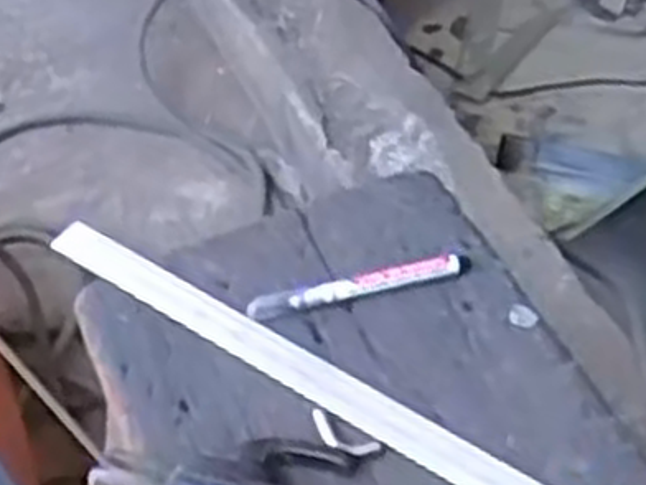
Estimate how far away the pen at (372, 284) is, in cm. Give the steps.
Opposite edges: (245, 313), (469, 261)
Real size across the view ~ 13.6 cm
Size in pixels = sqrt((469 - 245)**2 + (313 - 261)**2) = 230 px
Focal length ~ 1190 px
Distance from the camera = focal length * real size / size in pixels = 1190 * 13.6 / 230 = 70.4 cm
